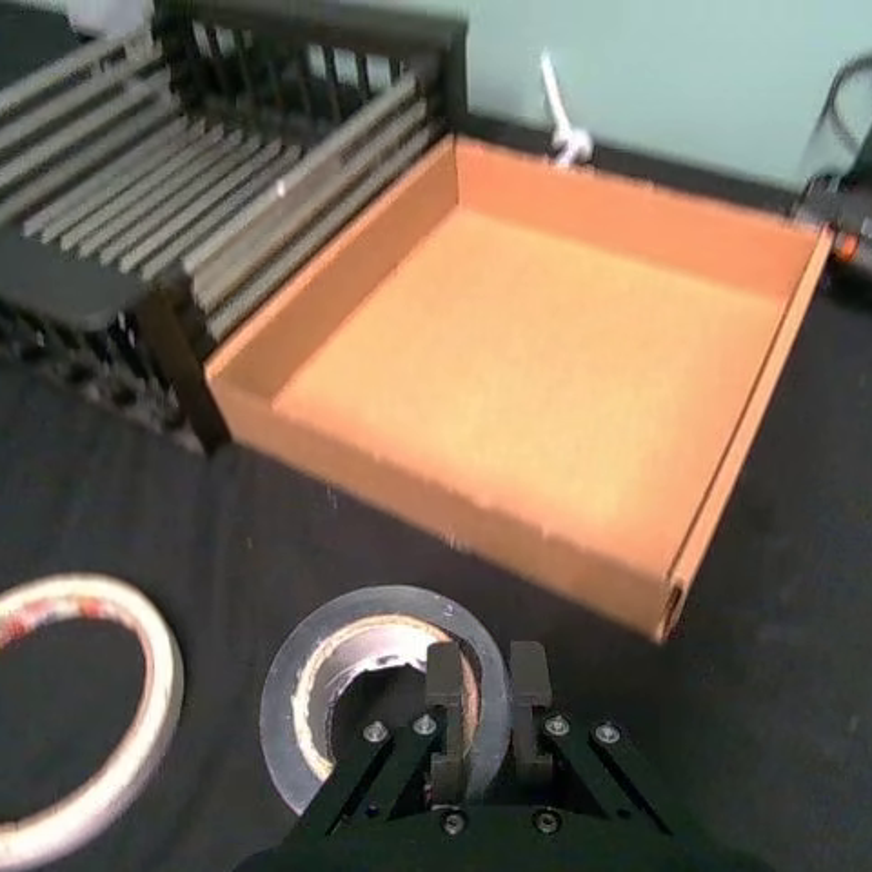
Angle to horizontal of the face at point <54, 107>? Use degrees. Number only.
87
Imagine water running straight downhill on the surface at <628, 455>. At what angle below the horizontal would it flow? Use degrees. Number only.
0
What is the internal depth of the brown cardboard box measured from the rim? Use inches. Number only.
1.6
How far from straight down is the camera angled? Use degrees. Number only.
40
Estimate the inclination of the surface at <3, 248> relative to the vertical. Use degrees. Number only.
89
